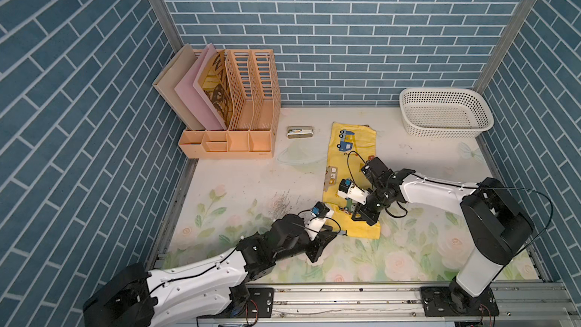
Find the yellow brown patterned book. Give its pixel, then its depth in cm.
(216, 81), 102.0 cm
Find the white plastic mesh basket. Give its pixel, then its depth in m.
(426, 112), 1.212 m
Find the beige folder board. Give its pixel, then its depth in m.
(168, 81), 0.902 m
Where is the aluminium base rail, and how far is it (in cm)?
(524, 302), 77.2 cm
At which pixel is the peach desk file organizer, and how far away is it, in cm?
(251, 132), 102.9 cm
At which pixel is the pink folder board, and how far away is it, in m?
(186, 89), 0.905 m
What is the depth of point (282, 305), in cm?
75.6
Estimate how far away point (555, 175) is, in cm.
80.0
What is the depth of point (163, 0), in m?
0.89
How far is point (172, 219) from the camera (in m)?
0.93
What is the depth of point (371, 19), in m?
0.95
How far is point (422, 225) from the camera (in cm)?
89.8
